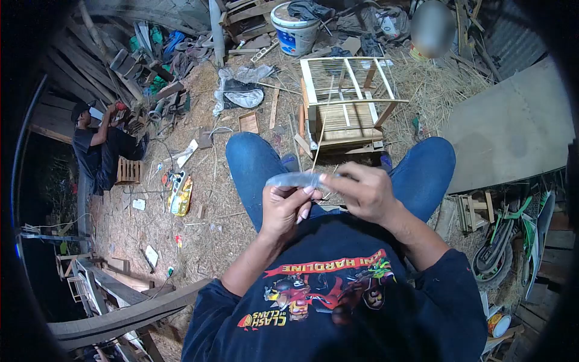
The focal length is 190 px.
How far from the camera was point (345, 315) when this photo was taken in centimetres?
19.1

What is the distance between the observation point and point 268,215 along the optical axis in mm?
303

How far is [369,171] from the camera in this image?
0.271 m

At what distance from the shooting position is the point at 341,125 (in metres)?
0.734

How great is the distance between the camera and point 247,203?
52.6 cm

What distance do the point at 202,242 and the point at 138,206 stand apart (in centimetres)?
86.2

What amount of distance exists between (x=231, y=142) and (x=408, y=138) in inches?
37.03

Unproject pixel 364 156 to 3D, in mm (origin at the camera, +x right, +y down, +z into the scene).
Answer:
(339, -150, 885)

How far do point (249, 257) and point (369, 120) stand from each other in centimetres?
71.0

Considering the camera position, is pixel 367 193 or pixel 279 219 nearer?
pixel 367 193

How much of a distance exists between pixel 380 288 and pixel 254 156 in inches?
17.28

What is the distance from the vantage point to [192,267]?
1.001 meters

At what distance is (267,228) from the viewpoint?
30.3 centimetres

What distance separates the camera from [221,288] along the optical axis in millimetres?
335

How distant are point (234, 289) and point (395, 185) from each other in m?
0.488

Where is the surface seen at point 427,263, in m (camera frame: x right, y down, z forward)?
(0.269, 0.159, 0.287)

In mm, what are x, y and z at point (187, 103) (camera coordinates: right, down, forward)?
(-796, -605, 1090)

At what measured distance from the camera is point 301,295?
0.806 ft

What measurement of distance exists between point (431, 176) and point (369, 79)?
1.785ft
